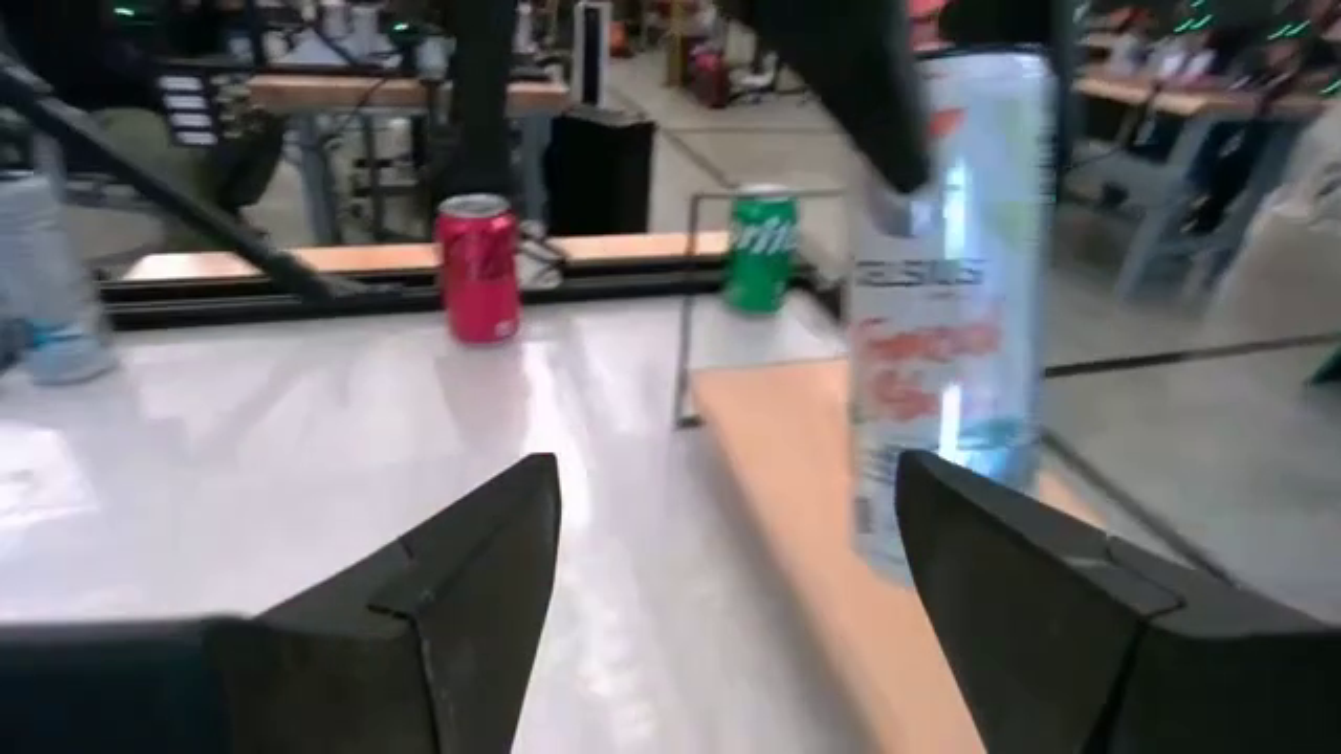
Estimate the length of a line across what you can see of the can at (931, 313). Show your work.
Actual size ≈ 5.4 cm
Edge pixels: (848, 311), (1038, 317)
Size in pixels = √((1038 − 848)² + (317 − 311)²) = 190 px
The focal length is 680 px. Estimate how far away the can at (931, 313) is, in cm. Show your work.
Depth = focal length × actual size ÷ size in pixels = 680 × 5.4 ÷ 190 = 19.3 cm
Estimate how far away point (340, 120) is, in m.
2.04
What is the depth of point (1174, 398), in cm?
222.1
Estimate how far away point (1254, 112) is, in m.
2.52
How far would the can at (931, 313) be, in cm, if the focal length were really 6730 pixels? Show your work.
Depth = focal length × actual size ÷ size in pixels = 6730 × 5.4 ÷ 190 = 191.3 cm
